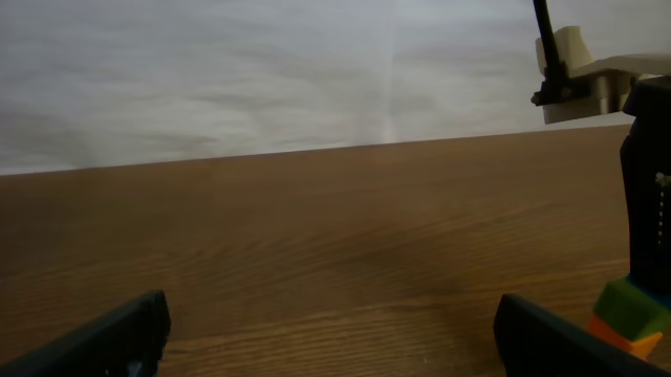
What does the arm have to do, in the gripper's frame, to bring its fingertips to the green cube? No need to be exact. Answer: Right: 19 centimeters, down: 9 centimeters, forward: 10 centimeters
